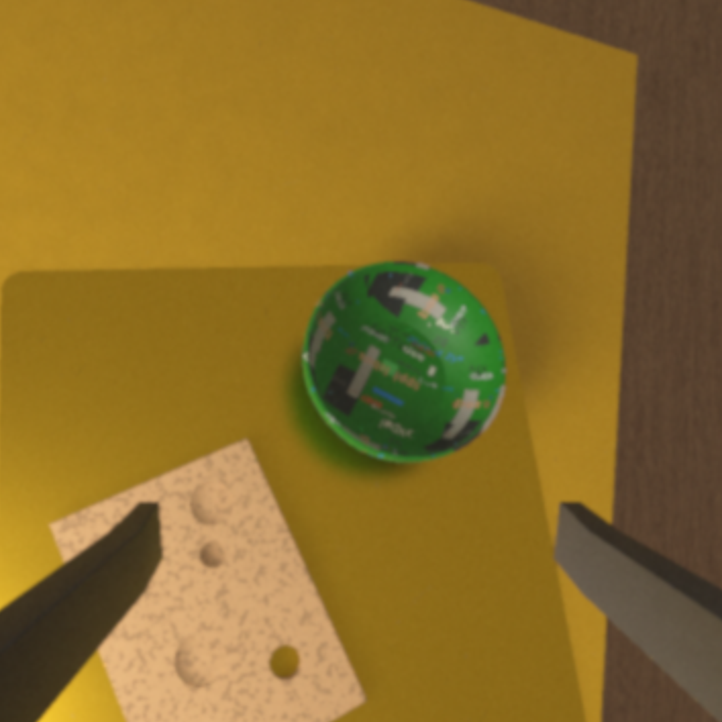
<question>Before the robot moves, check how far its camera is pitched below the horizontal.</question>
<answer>67 degrees.</answer>
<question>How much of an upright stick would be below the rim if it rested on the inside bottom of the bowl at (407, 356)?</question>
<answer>2 inches.</answer>
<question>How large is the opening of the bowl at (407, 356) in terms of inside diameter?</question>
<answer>6 inches.</answer>
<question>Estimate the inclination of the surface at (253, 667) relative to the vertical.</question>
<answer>90 degrees.</answer>
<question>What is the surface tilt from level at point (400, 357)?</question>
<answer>0 degrees.</answer>
